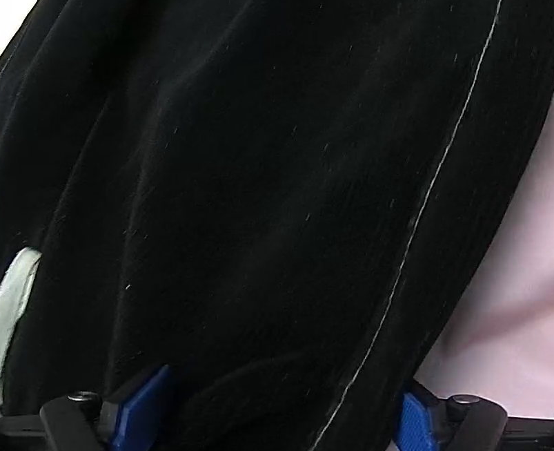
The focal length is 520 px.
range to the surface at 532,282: 145 mm
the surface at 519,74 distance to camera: 143 mm
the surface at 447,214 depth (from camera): 148 mm
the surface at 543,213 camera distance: 145 mm
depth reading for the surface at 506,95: 144 mm
